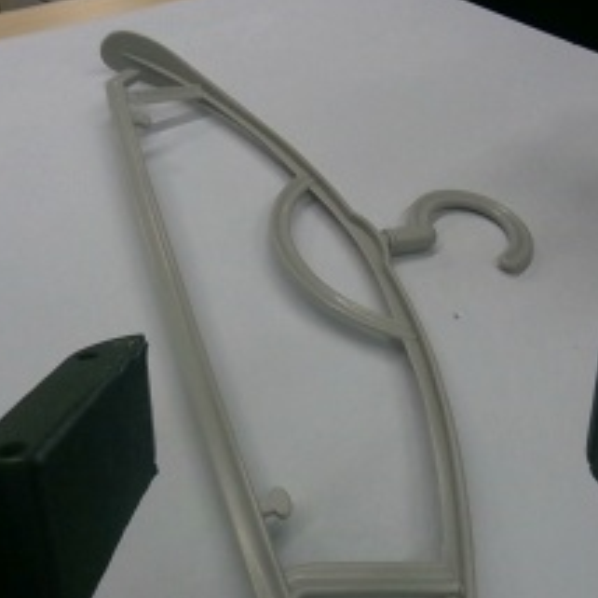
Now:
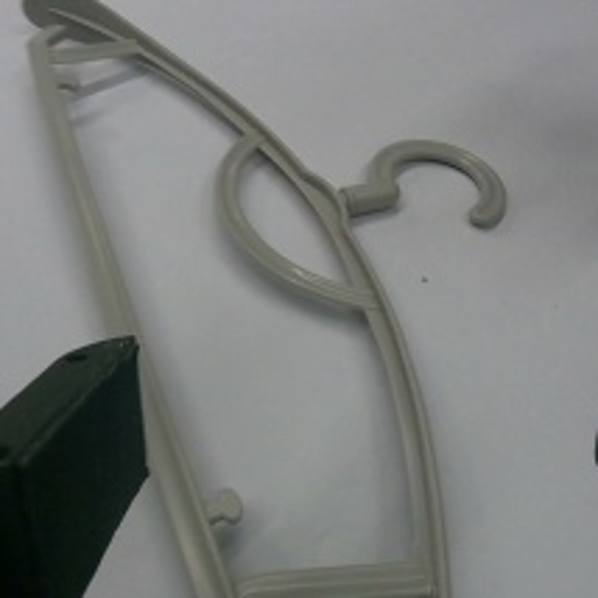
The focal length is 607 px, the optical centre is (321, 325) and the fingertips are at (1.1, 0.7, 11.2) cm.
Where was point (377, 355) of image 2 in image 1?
[413, 381]
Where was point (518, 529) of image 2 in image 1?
[537, 542]
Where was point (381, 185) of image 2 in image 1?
[419, 229]
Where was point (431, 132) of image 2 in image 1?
[466, 183]
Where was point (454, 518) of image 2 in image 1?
[479, 528]
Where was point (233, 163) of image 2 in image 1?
[286, 201]
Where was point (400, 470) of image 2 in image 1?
[432, 483]
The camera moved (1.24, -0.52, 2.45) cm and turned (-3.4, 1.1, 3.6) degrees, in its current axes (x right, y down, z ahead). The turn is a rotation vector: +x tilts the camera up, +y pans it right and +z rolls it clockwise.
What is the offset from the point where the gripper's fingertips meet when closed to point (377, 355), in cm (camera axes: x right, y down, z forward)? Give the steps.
Same point in image 1: (413, 381)
Lens distortion: small
Corrected for the turn = (413, 381) rotated by (3.4, -1.1, -3.6) degrees = (403, 339)
Shift in x = 403 - 377 = 26 px
Pixels from centre = 403 - 321 = 82 px
Depth = (focal length * move right - pixels from centre * move ahead) / shift = (607 * 1.24 - 82 * 2.45) / 26 = (752.68 - 200.9) / 26 = 551.78 / 26 = 21.2 cm
Right of the camera = (x - centre x) * depth / focal length = (377 - 321) * 21.2 / 607 = 2.0 cm
Down from the camera = (y - centre y) * depth / focal length = (355 - 325) * 21.2 / 607 = 1.0 cm
Offset = (right, down, depth) - fingertips = (2.0, 1.0, 21.2) - (1.1, 0.7, 11.2) = (0.9, 0.3, 10.0) cm
Between the fingers? no
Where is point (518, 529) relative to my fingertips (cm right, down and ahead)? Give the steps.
Same point in image 1: (537, 542)
Lens distortion: small
Corrected for the turn = (537, 542) rotated by (3.4, -1.1, -3.6) degrees = (532, 488)
Shift in y = 488 - 529 = -41 px
Pixels from centre = 488 - 325 = 163 px
Depth = (focal length * move down - pixels from centre * move ahead) / shift = (607 * (-0.52) - 163 * 2.45) / (-41) = (-315.64 - 399.35) / (-41) = -714.99 / (-41) = 17.4 cm
Right of the camera = (x - centre x) * depth / focal length = (518 - 321) * 17.4 / 607 = 5.6 cm
Down from the camera = (y - centre y) * depth / focal length = (529 - 325) * 17.4 / 607 = 5.8 cm
Offset = (right, down, depth) - fingertips = (5.6, 5.8, 17.4) - (1.1, 0.7, 11.2) = (4.5, 5.1, 6.2) cm
Between the fingers? no
